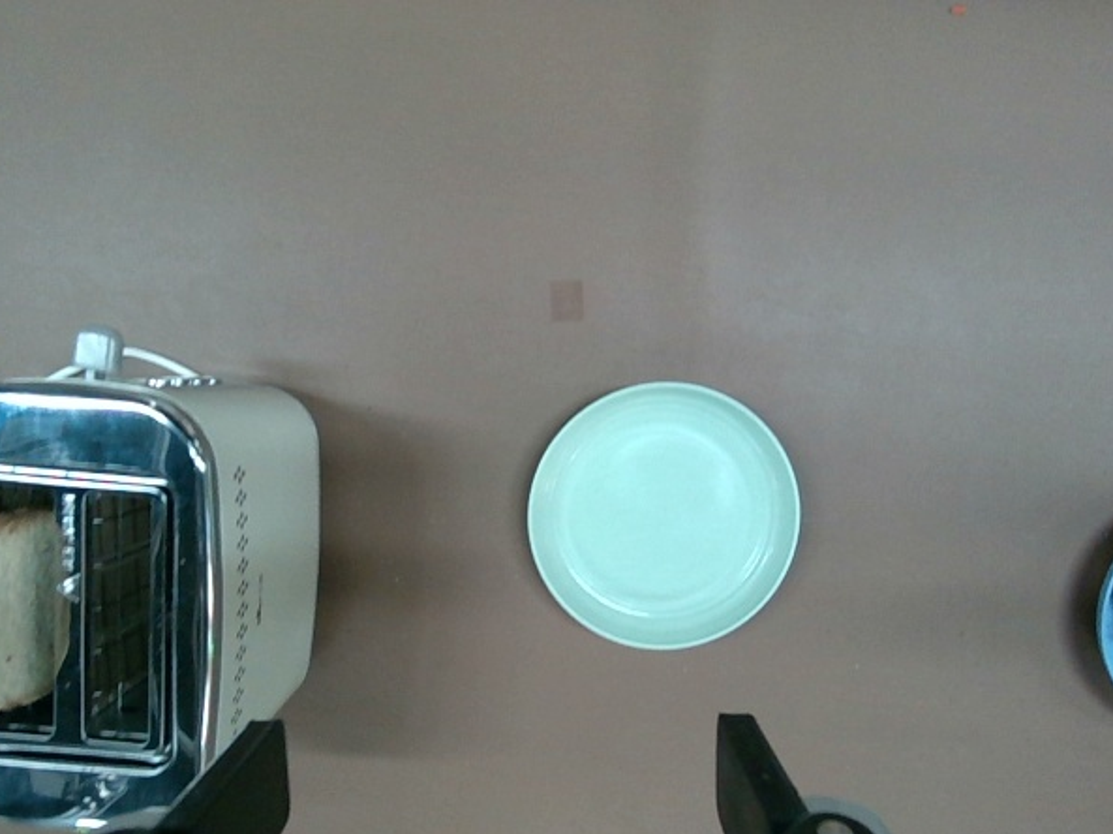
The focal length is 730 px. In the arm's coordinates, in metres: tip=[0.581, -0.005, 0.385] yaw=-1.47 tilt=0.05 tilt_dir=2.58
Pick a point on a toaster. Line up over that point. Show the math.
Toaster: pixel (177, 478)
Going straight down, the gripper lands at: (555, 476)
Error right in the image: about -0.190 m
Error up in the image: about 0.029 m
Image right, in the arm's axes = (cos(yaw), sin(yaw)) = (cos(-1.47), sin(-1.47)) = (0.101, -0.995)
Image up, in the arm's axes = (-sin(yaw), cos(yaw)) = (0.995, 0.101)
Move = error right * image right + error up * image up = -0.190 * (0.101, -0.995) + 0.029 * (0.995, 0.101) = (0.010, 0.192) m
Goal = tip + move = (0.581, -0.005) + (0.010, 0.192) = (0.591, 0.187) m
Distance to move = sqrt(0.010^2 + 0.192^2) = 0.192 m
Lined up before moving (within 0.02 m)? 0.192 >= 0.02, so no
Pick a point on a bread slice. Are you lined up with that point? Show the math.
Bread slice: pixel (6, 605)
Going straight down, the gripper lands at: (555, 476)
Error right in the image: about -0.278 m
Error up in the image: about -0.033 m
Image right, in the arm's axes = (cos(yaw), sin(yaw)) = (cos(-1.47), sin(-1.47)) = (0.101, -0.995)
Image up, in the arm's axes = (-sin(yaw), cos(yaw)) = (0.995, 0.101)
Move = error right * image right + error up * image up = -0.278 * (0.101, -0.995) + (-0.033) * (0.995, 0.101) = (-0.061, 0.273) m
Goal = tip + move = (0.581, -0.005) + (-0.061, 0.273) = (0.520, 0.268) m
Distance to move = sqrt((-0.061)^2 + 0.273^2) = 0.280 m
Lined up (within 0.02 m)? 0.280 >= 0.02, so no
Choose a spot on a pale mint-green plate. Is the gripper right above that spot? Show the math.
Pale mint-green plate: pixel (665, 498)
Going straight down, the gripper lands at: (555, 476)
Error right in the image: about 0.081 m
Error up in the image: about -0.020 m
Image right, in the arm's axes = (cos(yaw), sin(yaw)) = (cos(-1.47), sin(-1.47)) = (0.101, -0.995)
Image up, in the arm's axes = (-sin(yaw), cos(yaw)) = (0.995, 0.101)
Move = error right * image right + error up * image up = 0.081 * (0.101, -0.995) + (-0.020) * (0.995, 0.101) = (-0.012, -0.083) m
Goal = tip + move = (0.581, -0.005) + (-0.012, -0.083) = (0.569, -0.088) m
Distance to move = sqrt((-0.012)^2 + (-0.083)^2) = 0.084 m
Lined up (within 0.02 m)? 0.084 >= 0.02, so no
